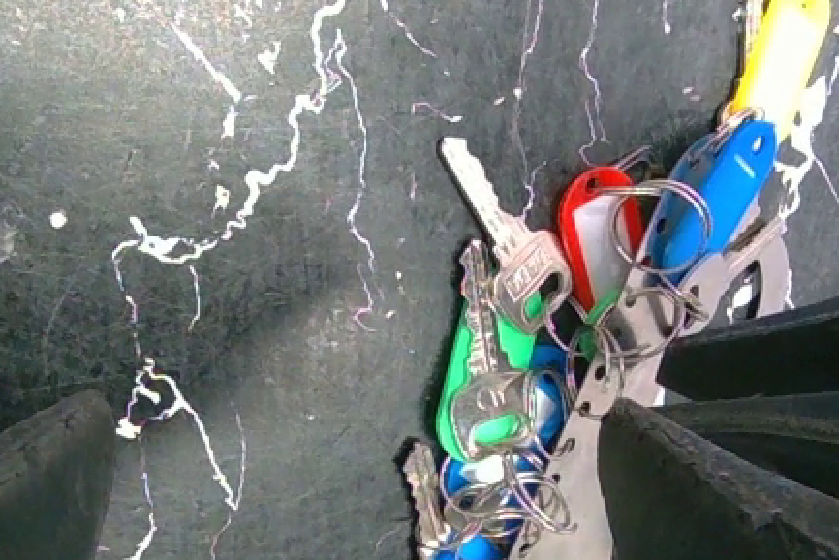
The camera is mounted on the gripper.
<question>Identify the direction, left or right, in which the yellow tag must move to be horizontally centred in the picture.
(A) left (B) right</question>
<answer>A</answer>
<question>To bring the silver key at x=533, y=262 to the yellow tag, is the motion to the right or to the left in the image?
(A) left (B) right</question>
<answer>B</answer>
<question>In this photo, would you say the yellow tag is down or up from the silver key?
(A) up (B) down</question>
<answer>A</answer>
